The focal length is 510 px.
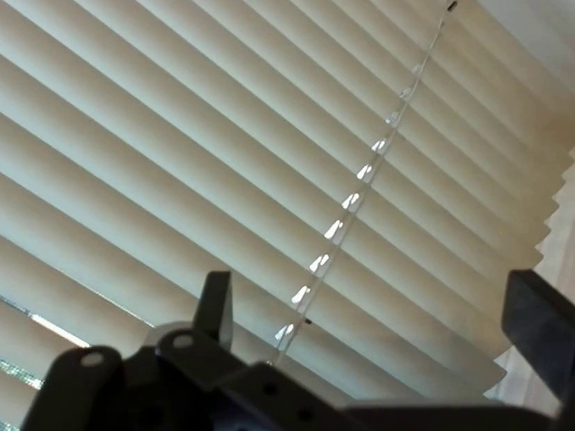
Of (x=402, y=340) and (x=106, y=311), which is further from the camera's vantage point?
(x=402, y=340)

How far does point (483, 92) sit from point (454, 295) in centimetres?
13.7

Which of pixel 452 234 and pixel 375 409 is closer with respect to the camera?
pixel 375 409

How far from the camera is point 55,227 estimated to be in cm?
19.5

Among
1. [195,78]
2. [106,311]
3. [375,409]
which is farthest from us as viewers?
[195,78]

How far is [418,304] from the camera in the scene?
10.43 inches

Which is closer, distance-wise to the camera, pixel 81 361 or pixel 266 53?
pixel 81 361

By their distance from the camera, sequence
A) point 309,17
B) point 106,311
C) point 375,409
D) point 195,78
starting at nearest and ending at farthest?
point 375,409
point 106,311
point 195,78
point 309,17

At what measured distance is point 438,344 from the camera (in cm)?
26.5

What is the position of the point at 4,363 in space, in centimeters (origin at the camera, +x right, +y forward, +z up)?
(-10.2, 18.1, -5.3)

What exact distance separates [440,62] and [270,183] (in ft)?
0.486

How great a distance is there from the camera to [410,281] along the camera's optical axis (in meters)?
0.267

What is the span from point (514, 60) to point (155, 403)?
33.0 centimetres

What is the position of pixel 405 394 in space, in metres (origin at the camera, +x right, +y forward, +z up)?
(0.057, 0.250, -0.088)

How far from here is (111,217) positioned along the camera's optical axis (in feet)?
0.675

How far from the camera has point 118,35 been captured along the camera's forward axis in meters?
0.226

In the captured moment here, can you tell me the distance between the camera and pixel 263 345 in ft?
0.731

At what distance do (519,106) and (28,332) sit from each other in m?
0.315

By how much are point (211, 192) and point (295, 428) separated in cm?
15.8

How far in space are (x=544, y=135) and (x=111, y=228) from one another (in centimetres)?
28.9

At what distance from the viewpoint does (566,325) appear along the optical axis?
12.9cm

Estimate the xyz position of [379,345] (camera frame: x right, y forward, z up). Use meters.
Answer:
(0.045, 0.249, -0.063)

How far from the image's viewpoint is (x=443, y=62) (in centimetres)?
31.9
